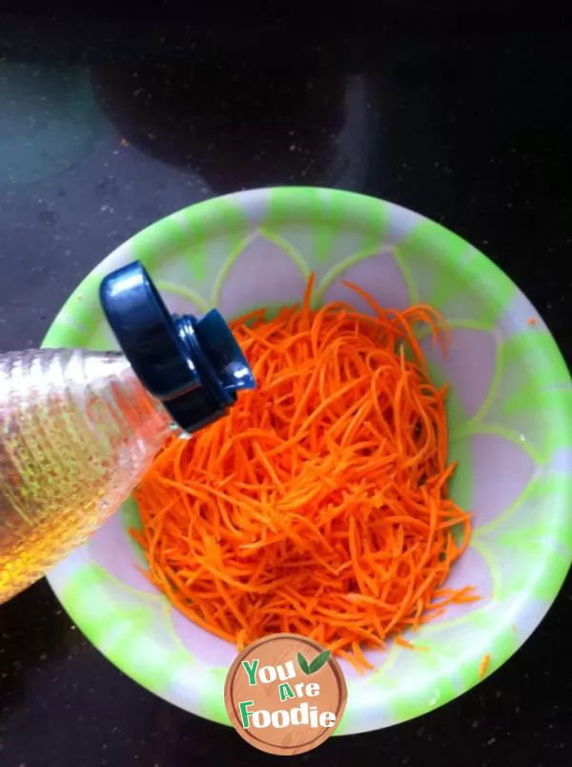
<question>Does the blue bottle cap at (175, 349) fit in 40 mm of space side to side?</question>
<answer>Yes.</answer>
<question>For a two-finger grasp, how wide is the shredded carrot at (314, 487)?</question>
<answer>Roughly 136 mm.</answer>
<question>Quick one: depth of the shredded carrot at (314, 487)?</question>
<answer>Roughly 439 mm.</answer>
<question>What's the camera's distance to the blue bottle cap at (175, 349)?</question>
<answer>Roughly 337 mm.</answer>
